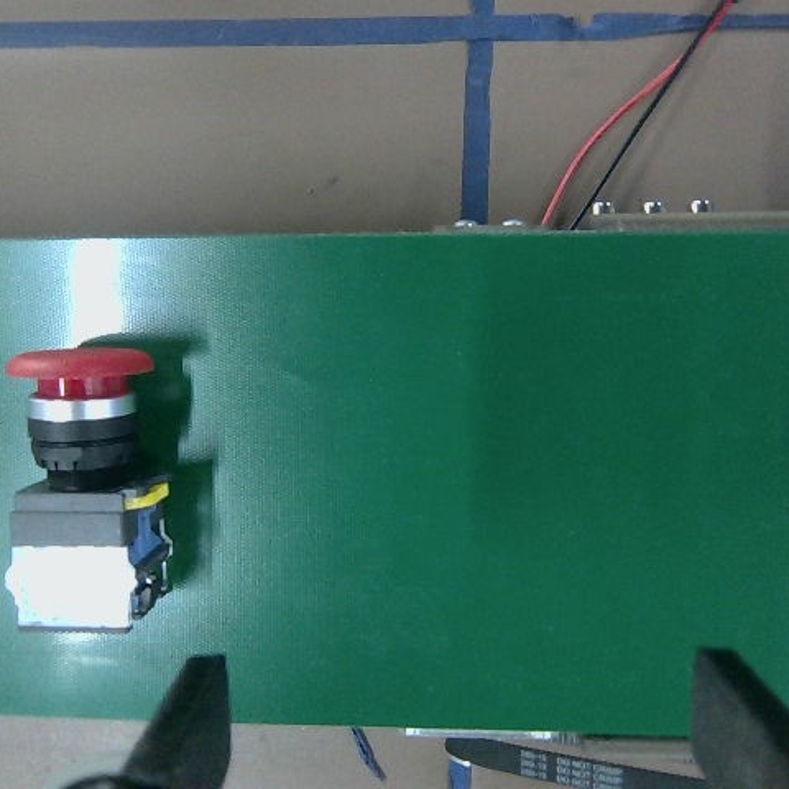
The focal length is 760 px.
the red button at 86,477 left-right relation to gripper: left
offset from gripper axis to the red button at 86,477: 0.10 m left and 0.03 m up
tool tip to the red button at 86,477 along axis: 0.06 m
